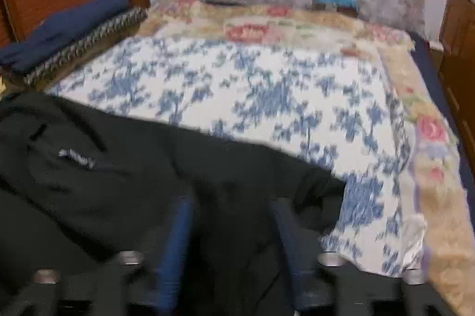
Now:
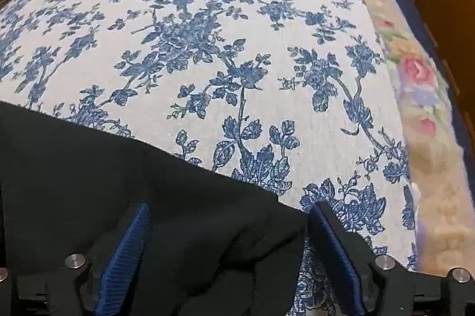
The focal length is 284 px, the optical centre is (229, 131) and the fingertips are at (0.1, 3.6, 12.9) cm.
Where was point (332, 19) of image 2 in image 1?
[359, 91]
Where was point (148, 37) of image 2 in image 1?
[248, 95]
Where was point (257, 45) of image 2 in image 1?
[315, 106]
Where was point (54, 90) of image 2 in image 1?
[191, 119]
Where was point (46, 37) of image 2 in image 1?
[168, 83]
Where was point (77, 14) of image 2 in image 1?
[189, 71]
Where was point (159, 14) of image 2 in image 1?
[252, 81]
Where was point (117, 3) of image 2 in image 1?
[219, 68]
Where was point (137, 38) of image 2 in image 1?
[242, 95]
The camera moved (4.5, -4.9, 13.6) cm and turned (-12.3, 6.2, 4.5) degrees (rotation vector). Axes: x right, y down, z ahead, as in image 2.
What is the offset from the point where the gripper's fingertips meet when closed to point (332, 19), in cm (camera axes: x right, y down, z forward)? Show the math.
Same point in image 1: (359, 91)
Lens distortion: too large to triangulate
Depth by eye ~ 21.9 cm
Right of the camera ~ 8.9 cm
Down from the camera ~ -9.6 cm
From the fingertips = (right, down, depth) - fingertips = (8.9, -9.6, 21.9) - (0.1, 3.6, 12.9) = (8.8, -13.2, 9.0) cm
Between the fingers? no
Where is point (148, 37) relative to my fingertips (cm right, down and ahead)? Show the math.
Same point in image 1: (248, 95)
Lens distortion: too large to triangulate
Depth by eye ~ 20.9 cm
Right of the camera ~ -6.4 cm
Down from the camera ~ -7.4 cm
From the fingertips = (right, down, depth) - fingertips = (-6.4, -7.4, 20.9) - (0.1, 3.6, 12.9) = (-6.5, -11.0, 8.0) cm
Between the fingers? no
